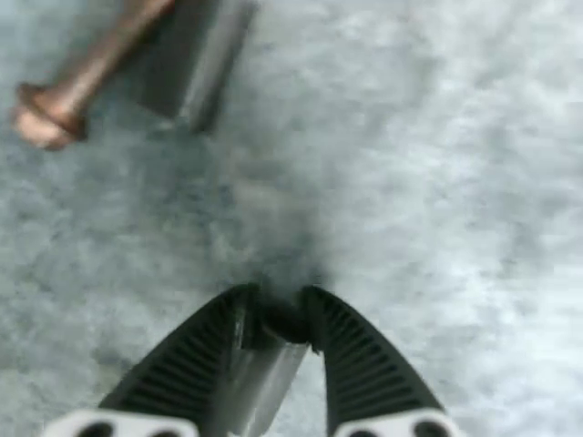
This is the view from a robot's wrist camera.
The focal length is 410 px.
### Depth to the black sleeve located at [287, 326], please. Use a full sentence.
The black sleeve located at [287, 326] is at a depth of 116 mm.

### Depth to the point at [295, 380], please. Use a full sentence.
The point at [295, 380] is at a depth of 126 mm.

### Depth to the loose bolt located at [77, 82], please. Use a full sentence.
The loose bolt located at [77, 82] is at a depth of 108 mm.

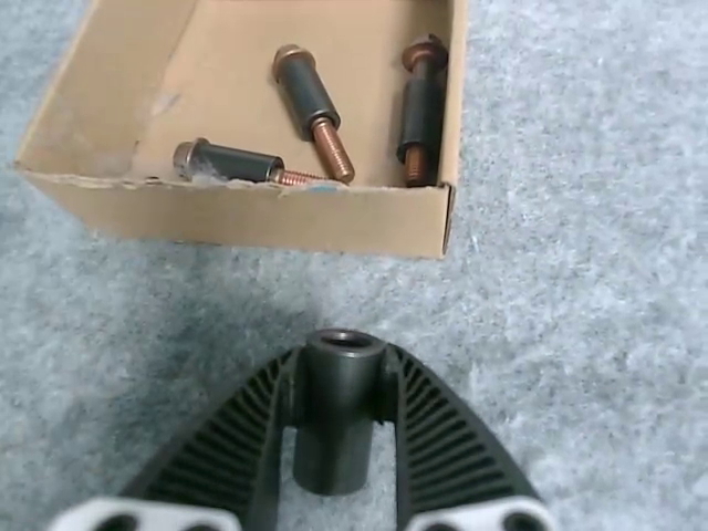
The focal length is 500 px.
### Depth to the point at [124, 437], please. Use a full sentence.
The point at [124, 437] is at a depth of 180 mm.

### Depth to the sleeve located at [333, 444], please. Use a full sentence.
The sleeve located at [333, 444] is at a depth of 122 mm.

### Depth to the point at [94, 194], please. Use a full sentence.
The point at [94, 194] is at a depth of 184 mm.

